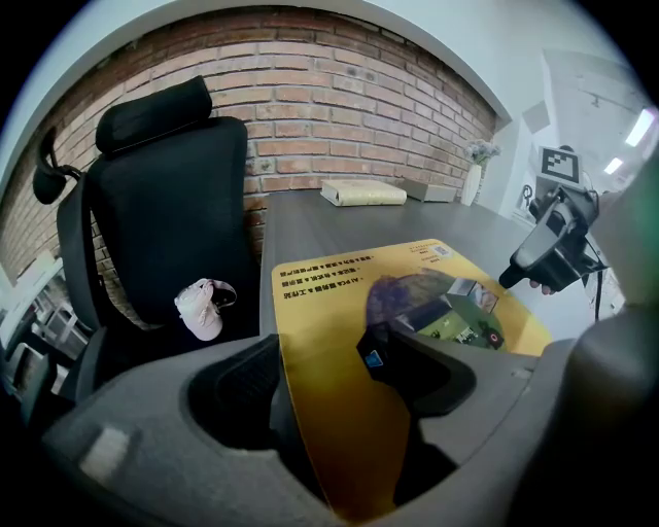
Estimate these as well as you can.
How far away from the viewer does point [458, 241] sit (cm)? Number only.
26.8
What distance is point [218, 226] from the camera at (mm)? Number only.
369
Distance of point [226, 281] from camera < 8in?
Nope
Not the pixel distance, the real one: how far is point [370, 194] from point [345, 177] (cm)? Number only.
22.3
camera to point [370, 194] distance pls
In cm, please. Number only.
38.7
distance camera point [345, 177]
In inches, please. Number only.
21.8
